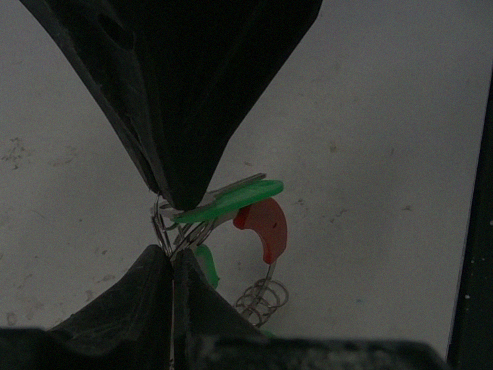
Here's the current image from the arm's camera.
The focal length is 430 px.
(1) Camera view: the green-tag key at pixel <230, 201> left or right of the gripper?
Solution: Right
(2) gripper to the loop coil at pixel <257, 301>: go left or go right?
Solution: Right
